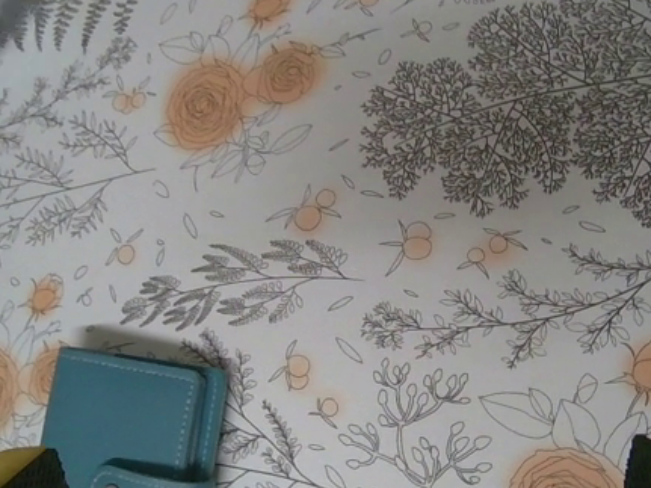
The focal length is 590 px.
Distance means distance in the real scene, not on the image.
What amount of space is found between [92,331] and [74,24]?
163 mm

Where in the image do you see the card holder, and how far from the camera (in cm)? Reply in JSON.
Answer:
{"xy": [132, 473], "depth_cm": 22.7}

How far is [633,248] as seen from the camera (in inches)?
7.98

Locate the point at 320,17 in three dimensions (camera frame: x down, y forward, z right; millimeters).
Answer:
(-101, 263, -2)

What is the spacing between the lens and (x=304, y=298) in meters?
0.240

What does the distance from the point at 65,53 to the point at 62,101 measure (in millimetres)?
27

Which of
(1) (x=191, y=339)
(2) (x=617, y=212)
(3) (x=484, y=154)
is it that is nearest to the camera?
(2) (x=617, y=212)

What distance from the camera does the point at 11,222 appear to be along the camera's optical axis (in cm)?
30.0

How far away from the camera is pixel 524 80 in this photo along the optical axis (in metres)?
0.227

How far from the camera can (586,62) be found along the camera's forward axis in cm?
22.1

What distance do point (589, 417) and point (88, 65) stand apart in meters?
0.280

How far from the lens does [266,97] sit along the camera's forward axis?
0.265 m

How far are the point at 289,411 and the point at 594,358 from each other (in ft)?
0.376

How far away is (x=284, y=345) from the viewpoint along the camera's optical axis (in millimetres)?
238

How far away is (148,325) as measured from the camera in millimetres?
261

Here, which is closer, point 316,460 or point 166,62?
point 316,460

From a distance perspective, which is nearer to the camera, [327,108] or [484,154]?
[484,154]

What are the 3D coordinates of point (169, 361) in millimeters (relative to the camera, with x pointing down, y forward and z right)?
(50, 250, -65)
